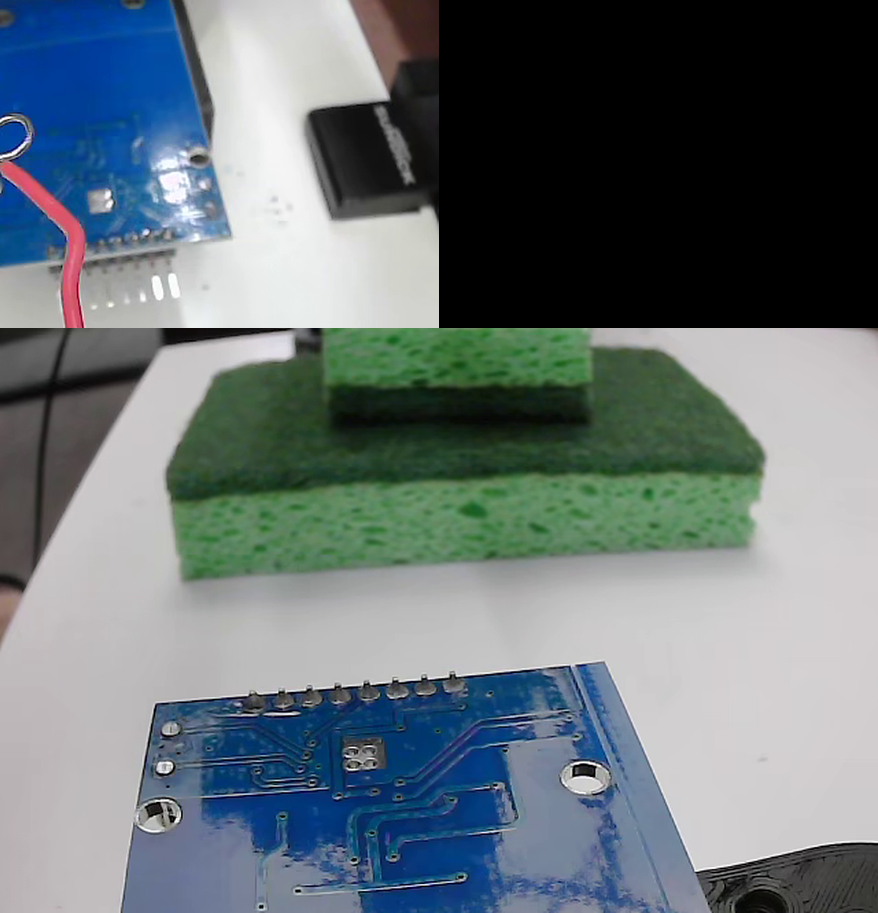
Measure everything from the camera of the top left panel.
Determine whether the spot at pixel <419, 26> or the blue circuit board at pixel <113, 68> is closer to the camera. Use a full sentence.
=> In this photo, of the spot at pixel <419, 26> and the blue circuit board at pixel <113, 68>, the one closer to the camera is the blue circuit board at pixel <113, 68>.
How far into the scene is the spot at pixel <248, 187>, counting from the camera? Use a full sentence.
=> The distance between the lens and the spot at pixel <248, 187> is 40.3 cm.
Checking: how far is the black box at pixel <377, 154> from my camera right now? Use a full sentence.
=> The distance from the camera to the black box at pixel <377, 154> is 40.2 cm.
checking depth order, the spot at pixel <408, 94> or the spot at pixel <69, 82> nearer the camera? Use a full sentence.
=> In the comparison between the spot at pixel <408, 94> and the spot at pixel <69, 82>, the closer to the camera is the spot at pixel <69, 82>.
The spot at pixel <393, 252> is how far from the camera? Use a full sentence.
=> The depth of the spot at pixel <393, 252> is 38.6 cm.
